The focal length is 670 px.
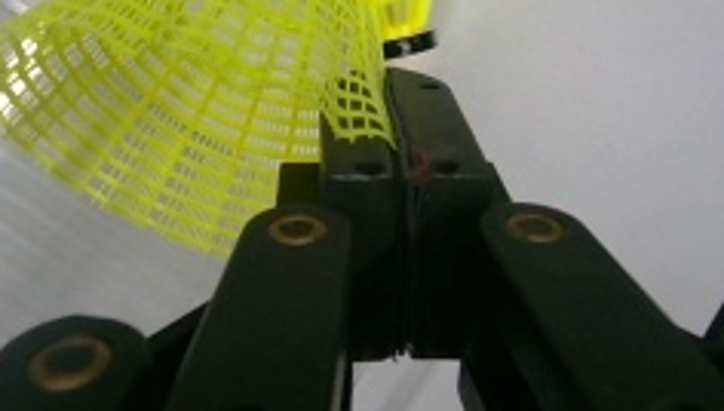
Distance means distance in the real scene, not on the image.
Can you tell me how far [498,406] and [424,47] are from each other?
157mm

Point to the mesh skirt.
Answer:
(185,90)

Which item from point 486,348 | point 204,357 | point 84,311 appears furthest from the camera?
point 84,311

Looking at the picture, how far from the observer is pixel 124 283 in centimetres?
22.6

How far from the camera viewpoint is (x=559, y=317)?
63 millimetres

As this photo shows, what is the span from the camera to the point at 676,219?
10.02 inches

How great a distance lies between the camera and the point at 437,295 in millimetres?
87

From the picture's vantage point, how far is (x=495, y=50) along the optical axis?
0.245m

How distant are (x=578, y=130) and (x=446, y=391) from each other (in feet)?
0.352

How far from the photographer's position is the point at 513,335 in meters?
0.069

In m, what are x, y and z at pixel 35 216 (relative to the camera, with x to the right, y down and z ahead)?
(-0.111, 0.004, 0.222)

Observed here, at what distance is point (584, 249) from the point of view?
7.4cm

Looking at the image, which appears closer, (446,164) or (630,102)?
(446,164)

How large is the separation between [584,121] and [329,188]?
18.8 centimetres

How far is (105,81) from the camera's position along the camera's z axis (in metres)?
0.109

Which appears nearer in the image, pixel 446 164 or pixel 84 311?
pixel 446 164

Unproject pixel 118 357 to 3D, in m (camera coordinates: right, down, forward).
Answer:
(-0.022, 0.014, 0.060)

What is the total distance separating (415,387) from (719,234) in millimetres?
130
